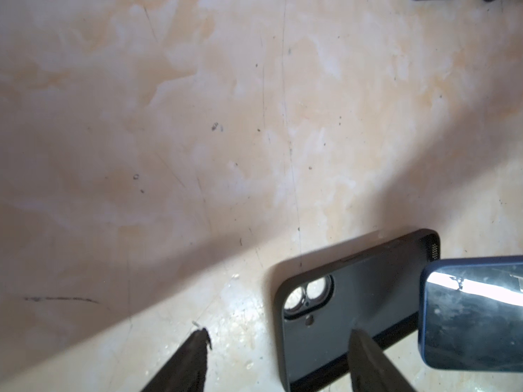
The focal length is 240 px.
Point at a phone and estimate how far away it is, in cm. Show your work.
Position in the image: (511, 313)
Edges: (515, 256), (515, 371)
Apparent span = 371 − 256 = 115 px
True span ≈ 6.8 cm
Depth = focal length × true span ÷ apparent span = 240 × 6.8 ÷ 115 = 14.2 cm
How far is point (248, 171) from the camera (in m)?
0.126
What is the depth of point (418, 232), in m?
0.189
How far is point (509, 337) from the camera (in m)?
0.136
